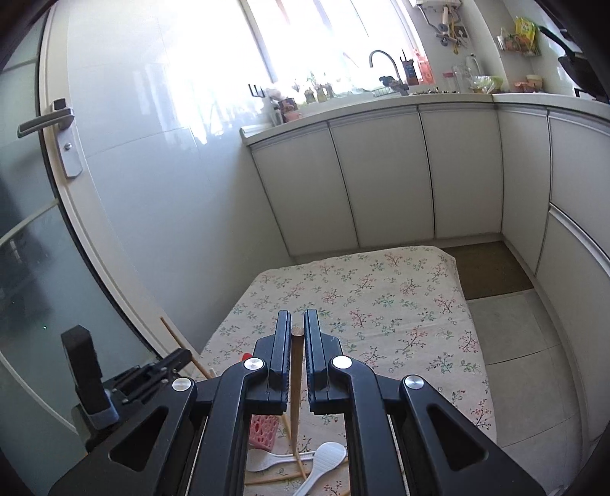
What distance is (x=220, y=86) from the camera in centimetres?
85.0

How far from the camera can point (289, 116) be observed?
1.32 meters

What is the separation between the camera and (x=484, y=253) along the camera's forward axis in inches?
36.51

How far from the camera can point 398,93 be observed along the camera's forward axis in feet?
3.29

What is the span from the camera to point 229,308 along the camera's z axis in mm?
845

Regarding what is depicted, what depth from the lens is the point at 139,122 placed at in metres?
0.50

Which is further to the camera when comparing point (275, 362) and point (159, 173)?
point (159, 173)

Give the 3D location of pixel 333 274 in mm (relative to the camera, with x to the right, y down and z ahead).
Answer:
(104, 47, 671)

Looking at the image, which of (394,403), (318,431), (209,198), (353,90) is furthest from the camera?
(353,90)

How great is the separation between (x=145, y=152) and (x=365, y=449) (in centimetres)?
76.7

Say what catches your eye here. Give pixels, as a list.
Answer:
- darker brown chopstick [295,366]
- leftover white rice paddles [324,460]

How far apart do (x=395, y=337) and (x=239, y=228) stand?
2.437 feet

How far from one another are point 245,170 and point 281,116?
1.730 ft

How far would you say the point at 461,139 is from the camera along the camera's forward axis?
736mm

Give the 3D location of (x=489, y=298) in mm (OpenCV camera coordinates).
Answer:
(796, 170, 719)

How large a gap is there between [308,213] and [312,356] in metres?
1.12

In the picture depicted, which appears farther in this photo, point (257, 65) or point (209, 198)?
point (257, 65)

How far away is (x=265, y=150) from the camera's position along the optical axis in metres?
1.05
